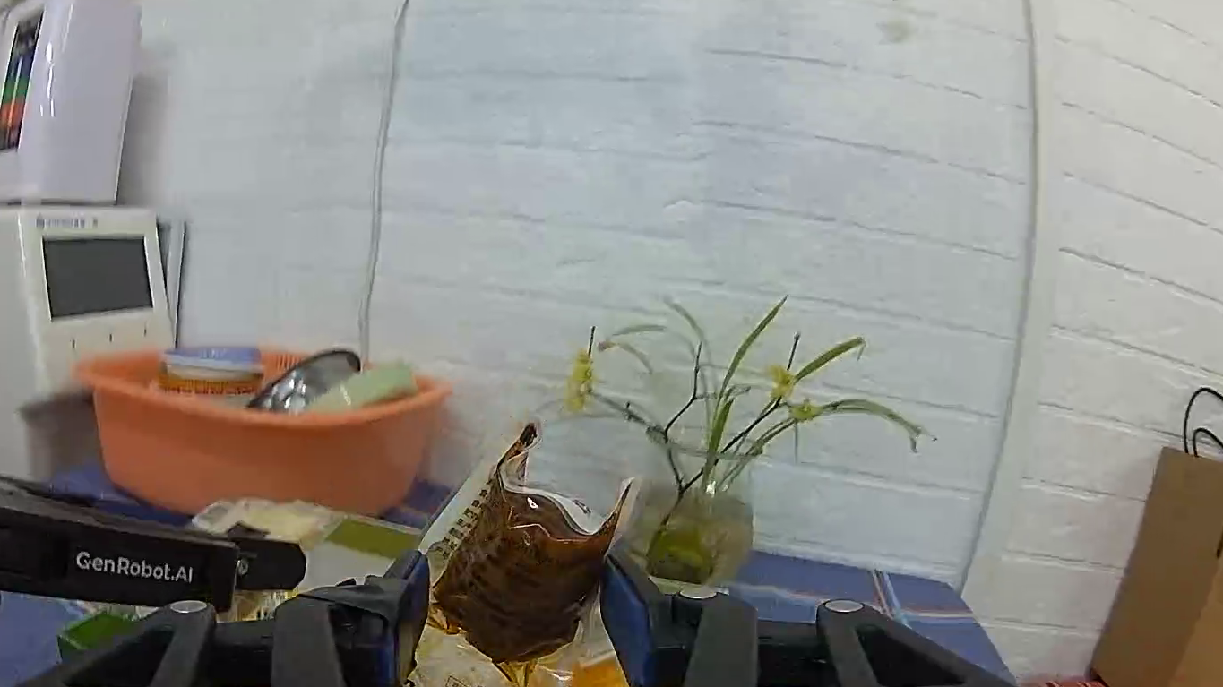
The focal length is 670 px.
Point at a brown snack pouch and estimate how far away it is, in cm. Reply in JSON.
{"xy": [516, 584], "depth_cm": 12.6}
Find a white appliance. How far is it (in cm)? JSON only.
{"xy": [19, 293], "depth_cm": 57.4}
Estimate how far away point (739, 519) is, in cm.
50.5
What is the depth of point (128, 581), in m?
0.139
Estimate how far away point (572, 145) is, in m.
0.613
